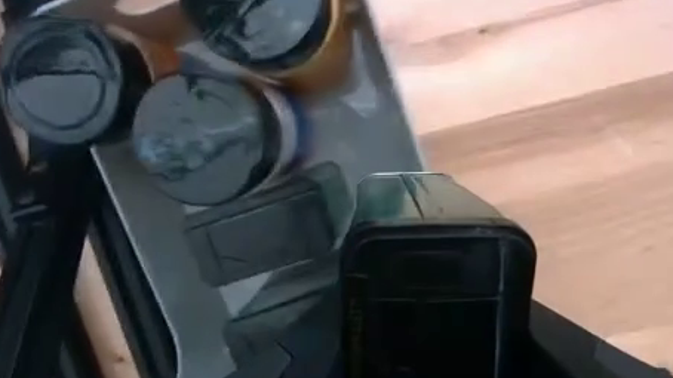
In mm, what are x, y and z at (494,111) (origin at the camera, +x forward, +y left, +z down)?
(256, -86, -41)

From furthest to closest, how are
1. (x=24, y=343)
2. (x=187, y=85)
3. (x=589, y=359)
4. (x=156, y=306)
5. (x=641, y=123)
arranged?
(x=156, y=306) → (x=641, y=123) → (x=24, y=343) → (x=187, y=85) → (x=589, y=359)

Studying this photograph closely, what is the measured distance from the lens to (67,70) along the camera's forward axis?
167 millimetres

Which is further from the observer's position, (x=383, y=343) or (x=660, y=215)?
(x=660, y=215)

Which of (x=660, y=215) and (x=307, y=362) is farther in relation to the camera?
(x=660, y=215)

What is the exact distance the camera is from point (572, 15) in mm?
245

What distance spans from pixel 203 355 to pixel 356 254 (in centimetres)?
20.9

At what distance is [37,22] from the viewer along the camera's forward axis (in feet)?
0.55

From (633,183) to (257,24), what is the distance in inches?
8.55

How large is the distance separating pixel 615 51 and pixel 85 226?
11.11 inches

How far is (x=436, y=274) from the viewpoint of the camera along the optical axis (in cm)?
7.6

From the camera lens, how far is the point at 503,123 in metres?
0.26

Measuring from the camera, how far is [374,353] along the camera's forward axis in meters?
0.08

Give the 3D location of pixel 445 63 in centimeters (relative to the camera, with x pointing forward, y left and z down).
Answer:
(25.6, -5.8, -6.7)

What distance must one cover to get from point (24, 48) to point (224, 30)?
71 millimetres

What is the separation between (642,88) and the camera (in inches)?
9.66

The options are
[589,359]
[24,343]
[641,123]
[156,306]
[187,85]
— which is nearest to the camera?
[589,359]

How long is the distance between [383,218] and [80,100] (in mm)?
133

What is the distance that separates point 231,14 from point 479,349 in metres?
0.12

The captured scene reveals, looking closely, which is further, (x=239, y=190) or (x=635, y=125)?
(x=635, y=125)

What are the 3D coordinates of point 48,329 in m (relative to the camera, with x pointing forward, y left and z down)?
(0.202, 0.118, 0.058)

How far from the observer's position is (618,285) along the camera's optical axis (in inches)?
10.22

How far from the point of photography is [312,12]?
0.15m
